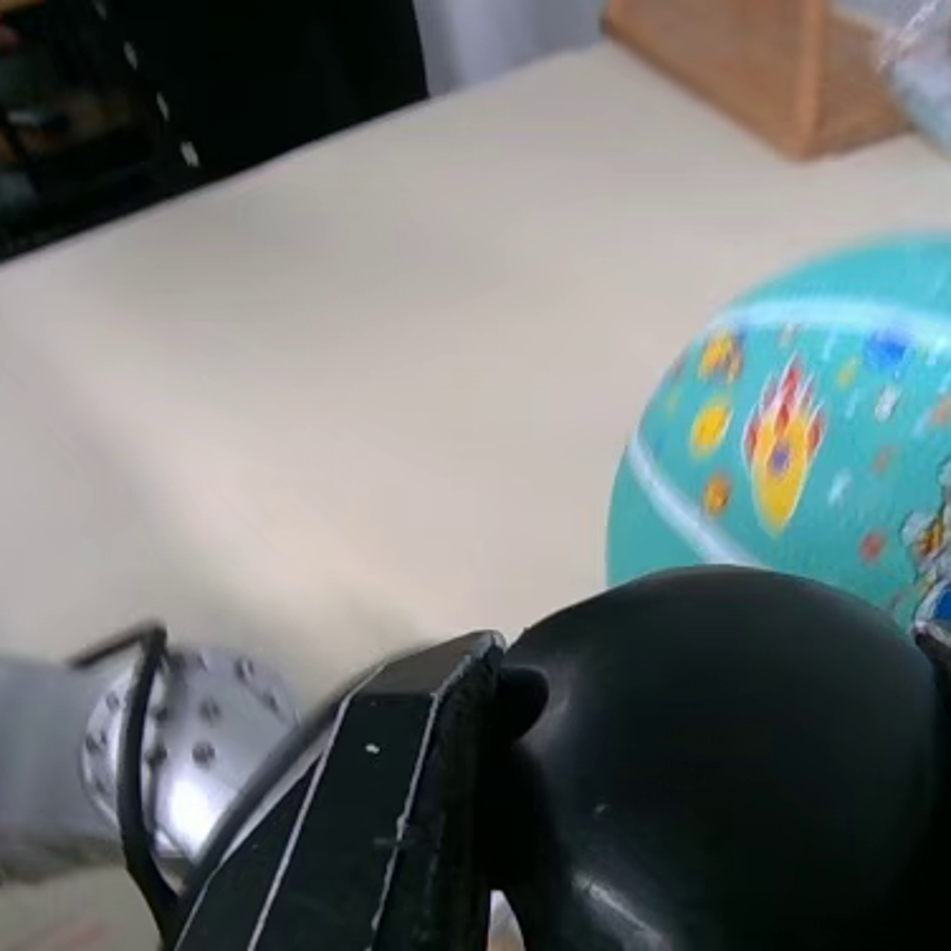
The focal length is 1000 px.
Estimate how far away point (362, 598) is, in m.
0.42
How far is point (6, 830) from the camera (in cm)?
27.1
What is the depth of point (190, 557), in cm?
45.7
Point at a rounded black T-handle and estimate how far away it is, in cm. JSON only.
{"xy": [717, 790], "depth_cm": 7.5}
